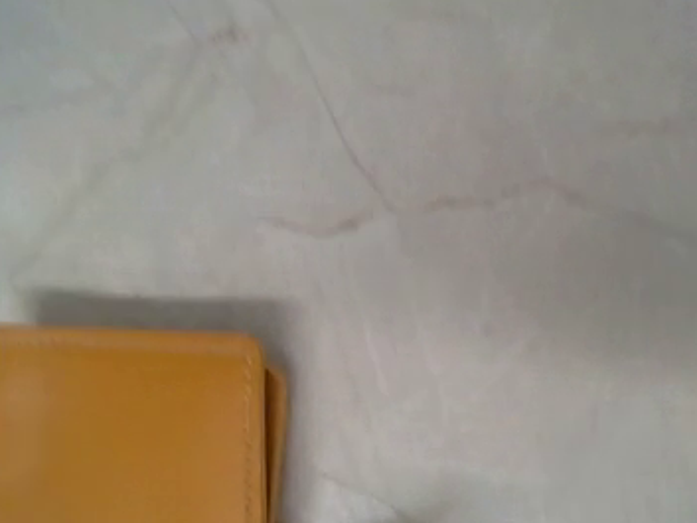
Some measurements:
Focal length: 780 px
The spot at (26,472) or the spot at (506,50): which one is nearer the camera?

The spot at (506,50).

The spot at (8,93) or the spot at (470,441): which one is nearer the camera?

The spot at (470,441).

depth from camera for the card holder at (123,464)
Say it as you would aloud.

Nineteen centimetres.

